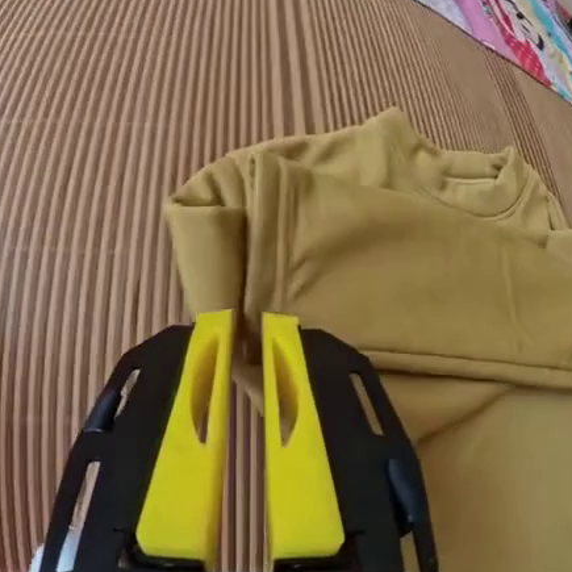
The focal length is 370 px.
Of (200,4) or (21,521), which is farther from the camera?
(200,4)

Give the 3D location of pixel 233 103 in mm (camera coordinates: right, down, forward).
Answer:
(-34, -129, 242)

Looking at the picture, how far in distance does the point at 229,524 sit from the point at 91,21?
1.172 feet

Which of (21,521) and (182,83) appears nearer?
(21,521)

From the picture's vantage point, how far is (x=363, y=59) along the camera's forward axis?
1.031 ft

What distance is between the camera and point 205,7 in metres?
0.262

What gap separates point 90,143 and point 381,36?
0.320 meters

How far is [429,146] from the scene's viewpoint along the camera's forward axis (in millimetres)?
293

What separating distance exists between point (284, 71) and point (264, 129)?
6.9 centimetres

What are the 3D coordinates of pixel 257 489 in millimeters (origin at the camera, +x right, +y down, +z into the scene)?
(-14, 106, 174)

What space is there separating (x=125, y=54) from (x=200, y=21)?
7.3cm

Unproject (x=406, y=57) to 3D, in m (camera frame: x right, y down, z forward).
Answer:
(0.132, -0.244, 0.346)

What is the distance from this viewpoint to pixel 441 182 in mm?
287

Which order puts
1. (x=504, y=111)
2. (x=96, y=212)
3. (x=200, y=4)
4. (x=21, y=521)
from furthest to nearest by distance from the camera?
(x=504, y=111) > (x=200, y=4) > (x=96, y=212) > (x=21, y=521)

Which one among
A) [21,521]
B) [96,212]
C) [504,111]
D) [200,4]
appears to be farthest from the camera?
[504,111]

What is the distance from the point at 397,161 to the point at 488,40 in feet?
1.509

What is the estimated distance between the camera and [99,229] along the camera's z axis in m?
0.187

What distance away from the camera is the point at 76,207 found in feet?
0.610

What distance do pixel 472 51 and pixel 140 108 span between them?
0.472m

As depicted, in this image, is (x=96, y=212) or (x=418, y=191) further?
(x=418, y=191)

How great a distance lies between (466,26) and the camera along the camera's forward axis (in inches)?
18.52

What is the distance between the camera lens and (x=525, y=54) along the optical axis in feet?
1.776

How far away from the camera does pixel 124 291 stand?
18.3 cm
